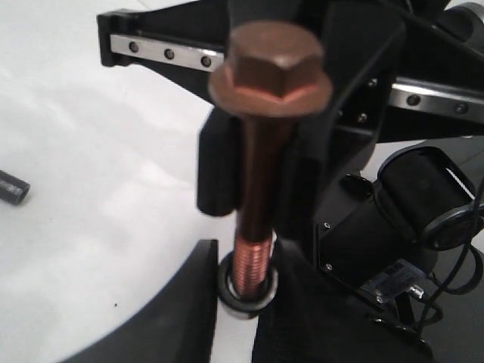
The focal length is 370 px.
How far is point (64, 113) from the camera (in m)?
0.352
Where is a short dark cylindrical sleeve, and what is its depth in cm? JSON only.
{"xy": [11, 188], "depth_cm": 25.4}
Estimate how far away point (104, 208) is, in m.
0.301
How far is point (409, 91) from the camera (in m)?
0.112
